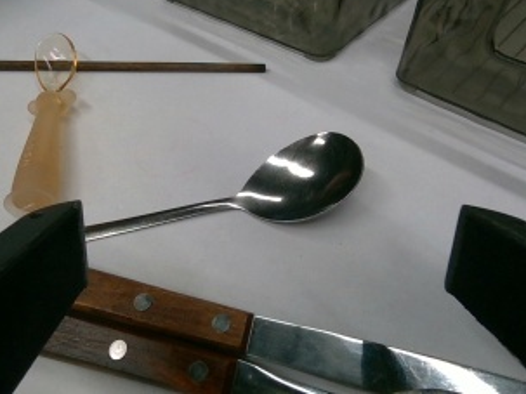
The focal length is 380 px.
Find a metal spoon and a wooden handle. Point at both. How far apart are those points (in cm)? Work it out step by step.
Metal spoon: at (304, 179), depth ~ 14.3 cm
Wooden handle: at (118, 301), depth ~ 12.5 cm
Offset in the image plane ~ 7.7 cm
Depth offset = 14.3 - 12.5 = 1.8 cm
Straight-line distance = sqrt(offset in the image plane**2 + depth offset**2) = sqrt(7.7**2 + 1.8**2) = 7.9 cm
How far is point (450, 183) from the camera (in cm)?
15.3
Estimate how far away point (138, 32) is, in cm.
25.6
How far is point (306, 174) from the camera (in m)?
0.143
